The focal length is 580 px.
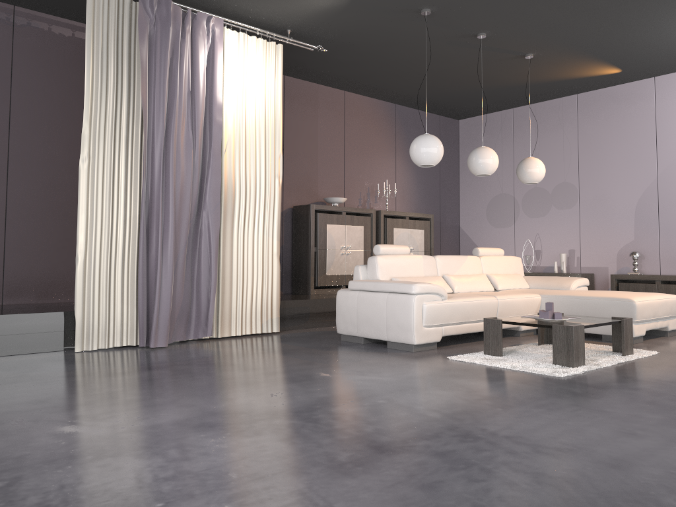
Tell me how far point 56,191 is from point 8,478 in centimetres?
409

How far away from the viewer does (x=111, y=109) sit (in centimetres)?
468

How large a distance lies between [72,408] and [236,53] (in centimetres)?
368

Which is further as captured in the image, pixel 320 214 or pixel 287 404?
pixel 320 214

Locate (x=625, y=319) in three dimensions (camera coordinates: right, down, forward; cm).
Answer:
(213, 70, 434)

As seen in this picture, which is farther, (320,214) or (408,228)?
(408,228)

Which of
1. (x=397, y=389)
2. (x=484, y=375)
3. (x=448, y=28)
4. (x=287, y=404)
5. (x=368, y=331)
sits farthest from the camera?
(x=448, y=28)

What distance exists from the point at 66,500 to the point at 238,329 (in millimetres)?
3639

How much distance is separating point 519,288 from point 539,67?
2.66 metres

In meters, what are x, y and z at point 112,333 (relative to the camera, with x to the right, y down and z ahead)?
(-1.78, 0.85, 4.60)

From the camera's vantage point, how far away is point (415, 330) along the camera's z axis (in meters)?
4.50

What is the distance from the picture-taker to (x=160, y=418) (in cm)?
260

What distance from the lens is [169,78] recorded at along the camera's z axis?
4884 millimetres

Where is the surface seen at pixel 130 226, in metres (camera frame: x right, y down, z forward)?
(-1.69, 0.01, 4.76)

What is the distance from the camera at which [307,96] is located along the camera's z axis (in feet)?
24.6

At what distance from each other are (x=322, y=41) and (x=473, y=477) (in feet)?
16.7

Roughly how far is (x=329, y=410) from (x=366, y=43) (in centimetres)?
445

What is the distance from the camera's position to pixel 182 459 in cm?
206

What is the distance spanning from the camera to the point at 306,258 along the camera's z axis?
6.97m

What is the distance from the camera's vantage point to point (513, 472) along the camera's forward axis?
6.40ft

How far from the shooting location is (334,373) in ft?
11.9

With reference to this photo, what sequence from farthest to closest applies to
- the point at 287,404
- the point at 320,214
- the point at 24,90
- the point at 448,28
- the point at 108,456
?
1. the point at 320,214
2. the point at 448,28
3. the point at 24,90
4. the point at 287,404
5. the point at 108,456

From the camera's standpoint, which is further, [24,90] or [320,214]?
[320,214]
